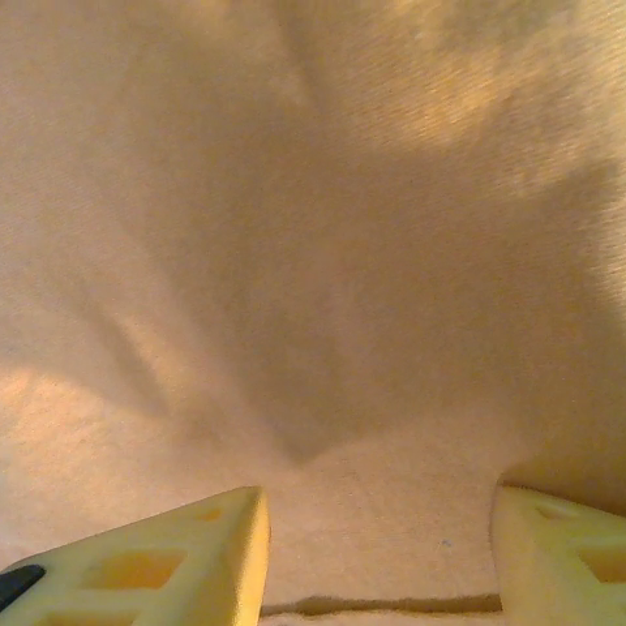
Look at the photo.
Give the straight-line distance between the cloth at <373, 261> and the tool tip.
1.8 inches
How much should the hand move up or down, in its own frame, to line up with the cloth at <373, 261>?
up by 1.7 inches
